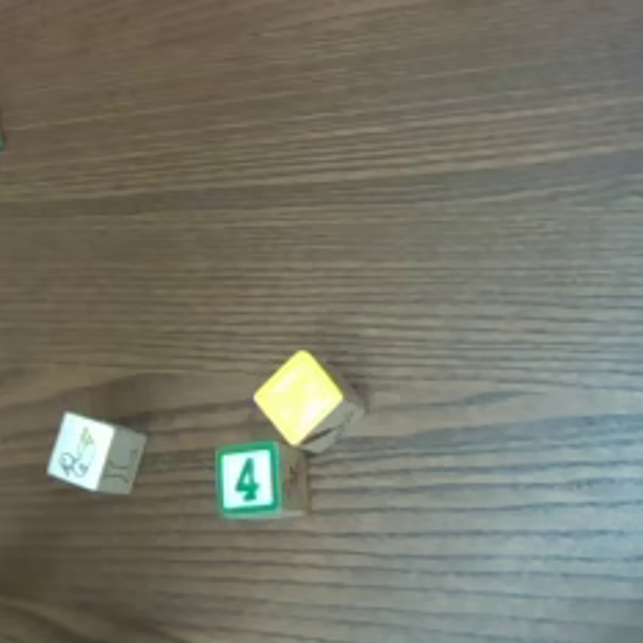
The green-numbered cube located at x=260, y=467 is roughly 3.1 centimeters across.
